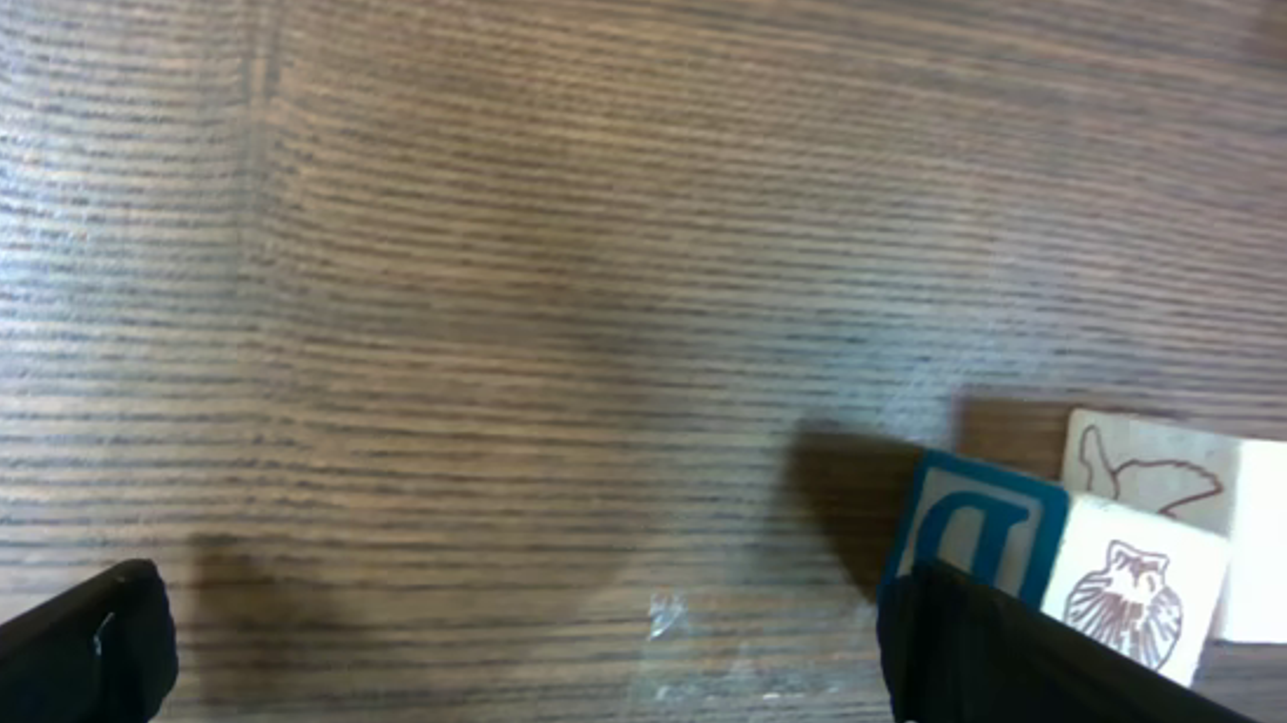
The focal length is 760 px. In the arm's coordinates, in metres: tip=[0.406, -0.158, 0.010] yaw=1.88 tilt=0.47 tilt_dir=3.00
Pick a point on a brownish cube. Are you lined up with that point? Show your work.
Brownish cube: pixel (1135, 585)
Spot straight below the gripper: (502, 550)
Offset right in the image ≈ 0.085 m
Offset up in the image ≈ -0.001 m
Image right, in the arm's axes = (cos(yaw), sin(yaw)) = (cos(1.88), sin(1.88)) = (-0.304, 0.953)
Image up, in the arm's axes = (-sin(yaw), cos(yaw)) = (-0.953, -0.304)
Move = offset right * image right + offset up * image up = 0.085 * (-0.304, 0.953) + (-0.001) * (-0.953, -0.304) = (-0.025, 0.081) m
Goal = tip + move = (0.406, -0.158) + (-0.025, 0.081) = (0.381, -0.077) m
Length of the move = sqrt((-0.025)^2 + 0.081^2) = 0.085 m
Lined up (within 0.02 m)? 0.085 >= 0.02, so no
